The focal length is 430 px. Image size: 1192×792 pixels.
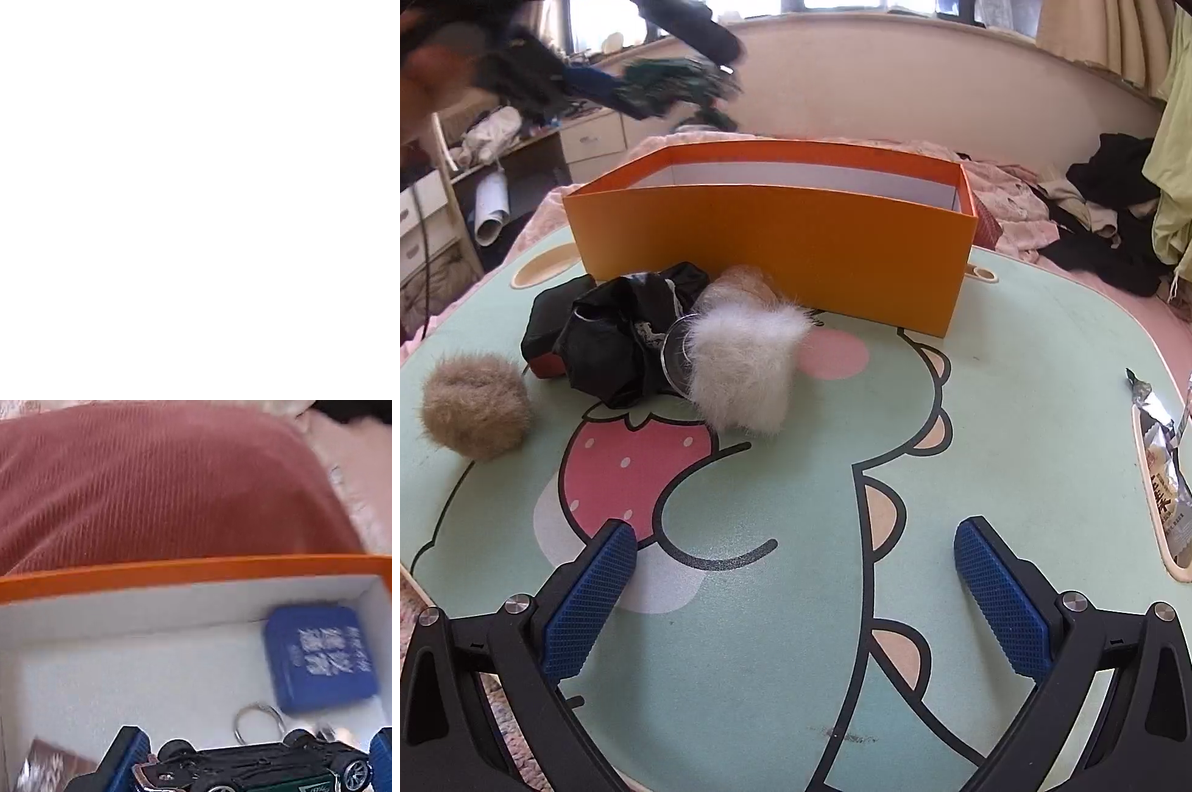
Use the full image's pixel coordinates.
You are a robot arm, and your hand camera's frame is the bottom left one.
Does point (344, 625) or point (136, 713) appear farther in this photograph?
point (344, 625)

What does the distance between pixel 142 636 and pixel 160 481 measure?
0.100m

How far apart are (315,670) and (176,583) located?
0.317 feet

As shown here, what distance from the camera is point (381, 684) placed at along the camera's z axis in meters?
0.262

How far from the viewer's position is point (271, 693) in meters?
0.254

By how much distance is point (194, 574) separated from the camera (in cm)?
21.9

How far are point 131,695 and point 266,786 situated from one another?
5.99 inches

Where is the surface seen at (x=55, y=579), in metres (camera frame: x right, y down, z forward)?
(-0.067, -0.008, 0.199)

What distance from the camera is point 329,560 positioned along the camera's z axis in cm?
23.9

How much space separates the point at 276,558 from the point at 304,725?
0.333ft

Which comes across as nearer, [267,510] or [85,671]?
[85,671]

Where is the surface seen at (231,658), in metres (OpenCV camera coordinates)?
(0.021, 0.038, 0.262)

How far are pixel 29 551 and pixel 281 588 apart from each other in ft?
0.516

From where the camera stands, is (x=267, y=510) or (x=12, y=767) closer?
(x=12, y=767)

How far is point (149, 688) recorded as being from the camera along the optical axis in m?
0.243

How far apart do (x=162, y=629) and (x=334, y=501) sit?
6.88 inches

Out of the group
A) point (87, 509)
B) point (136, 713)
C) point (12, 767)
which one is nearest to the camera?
point (12, 767)

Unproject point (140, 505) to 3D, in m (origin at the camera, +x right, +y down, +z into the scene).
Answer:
(-0.036, -0.057, 0.268)

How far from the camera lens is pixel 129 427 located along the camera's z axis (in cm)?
31.7

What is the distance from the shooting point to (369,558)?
245 mm

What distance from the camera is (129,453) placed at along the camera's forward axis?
289mm

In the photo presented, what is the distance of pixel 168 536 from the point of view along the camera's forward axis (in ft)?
0.882

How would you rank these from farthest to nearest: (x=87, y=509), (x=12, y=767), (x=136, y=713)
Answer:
1. (x=87, y=509)
2. (x=136, y=713)
3. (x=12, y=767)
